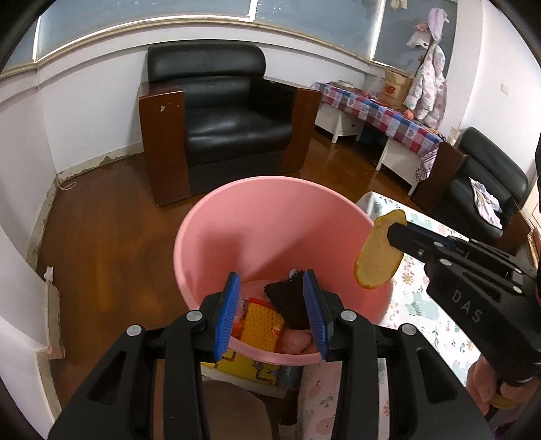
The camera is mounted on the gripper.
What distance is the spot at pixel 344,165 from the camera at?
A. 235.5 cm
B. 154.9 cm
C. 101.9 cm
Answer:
B
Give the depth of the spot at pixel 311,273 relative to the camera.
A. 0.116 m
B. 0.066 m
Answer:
A
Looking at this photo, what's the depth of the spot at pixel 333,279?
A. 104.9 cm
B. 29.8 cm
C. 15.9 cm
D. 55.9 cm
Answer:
B
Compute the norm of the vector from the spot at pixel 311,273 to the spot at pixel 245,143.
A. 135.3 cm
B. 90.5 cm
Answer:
B
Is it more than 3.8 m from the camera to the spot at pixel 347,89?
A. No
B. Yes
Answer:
A
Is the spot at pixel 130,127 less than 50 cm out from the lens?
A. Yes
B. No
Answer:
B
